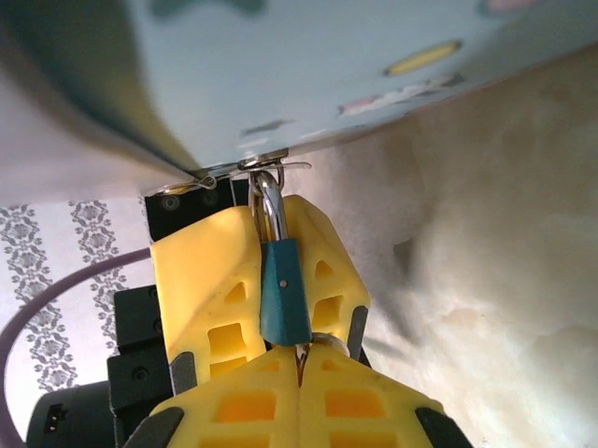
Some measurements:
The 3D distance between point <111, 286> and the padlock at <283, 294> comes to 76cm.
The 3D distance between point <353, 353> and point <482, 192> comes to 6cm.
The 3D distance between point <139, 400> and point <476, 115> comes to 14cm.
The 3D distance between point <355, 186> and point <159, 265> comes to 10cm.
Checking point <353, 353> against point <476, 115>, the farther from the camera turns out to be point <353, 353>.
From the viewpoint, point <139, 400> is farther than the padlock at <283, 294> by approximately 5cm.
